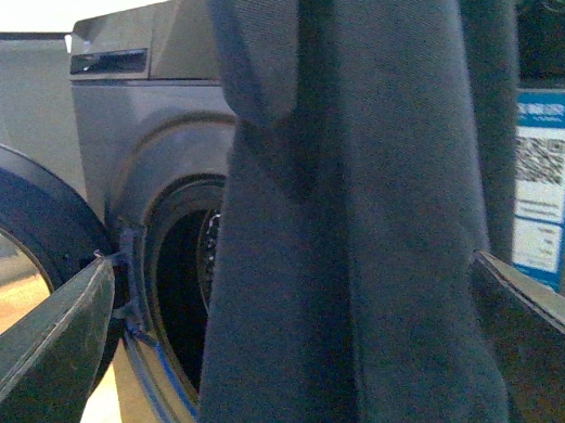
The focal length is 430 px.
How far is the blue-white label at 547,184 beyond where the jaws currently end, along the gripper axis? Use mm. Reply in plain English.
Depth-wise, along the approach, the blue-white label at 547,184 lies in front of the fingers by 122 mm.
Looking at the image, is the blue-white label at 547,184 situated on the gripper's left or right? Reply in plain English.
With respect to the fingers, the blue-white label at 547,184 is located on the right.
Would a 30 mm advance of the TCP along its approach vector fall short of the clothes at 362,184? True or false?
True.
